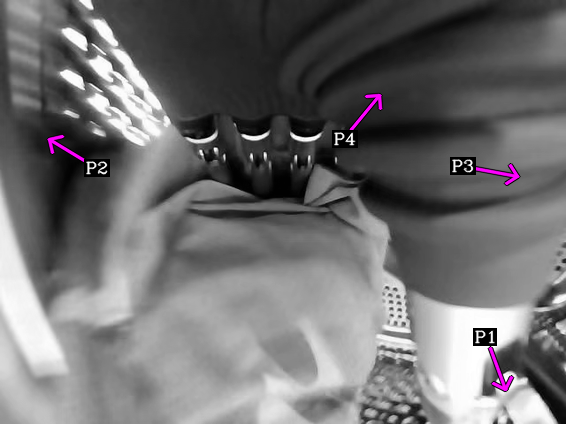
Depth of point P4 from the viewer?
6.6 centimeters

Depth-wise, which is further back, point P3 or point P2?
Point P2

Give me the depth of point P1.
5.2 centimeters

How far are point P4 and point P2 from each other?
16.6 centimeters

